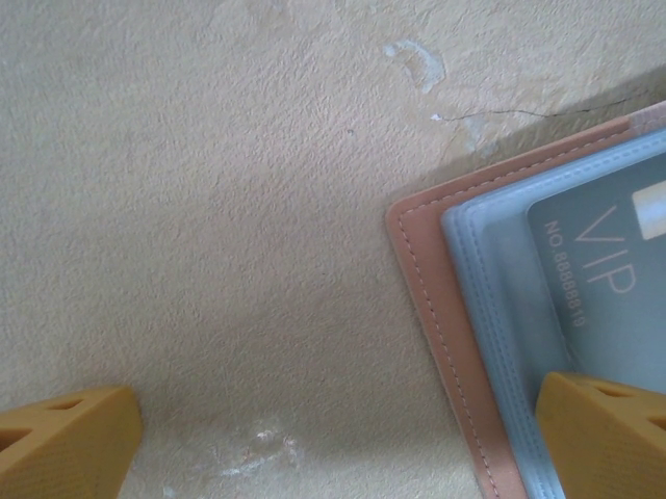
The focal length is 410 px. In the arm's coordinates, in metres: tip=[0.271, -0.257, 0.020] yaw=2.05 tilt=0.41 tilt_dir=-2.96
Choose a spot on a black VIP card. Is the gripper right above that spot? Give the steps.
Black VIP card: pixel (599, 231)
Going straight down, the gripper lands at: (329, 385)
Gap right in the picture ≈ 0.059 m
Gap up in the picture ≈ 0.038 m
Picture right, in the arm's axes = (cos(yaw), sin(yaw)) = (cos(2.05), sin(2.05)) = (-0.461, 0.887)
Picture up, in the arm's axes = (-sin(yaw), cos(yaw)) = (-0.887, -0.461)
Move = gap right × picture right + gap up × picture up = 0.059 × (-0.461, 0.887) + 0.038 × (-0.887, -0.461) = (-0.061, 0.035) m
Goal = tip + move = (0.271, -0.257) + (-0.061, 0.035) = (0.210, -0.222) m
Distance to move = √((-0.061)² + 0.035²) = 0.070 m
Lined up (within 0.02 m)? 0.070 ≥ 0.02, so no
